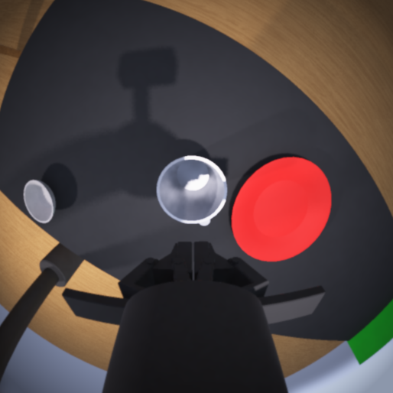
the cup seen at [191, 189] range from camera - 0.30 meters
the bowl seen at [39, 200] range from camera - 0.30 meters
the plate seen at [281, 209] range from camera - 0.31 meters
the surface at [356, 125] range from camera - 1.00 meters
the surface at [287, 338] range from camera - 1.84 meters
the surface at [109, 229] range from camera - 0.33 meters
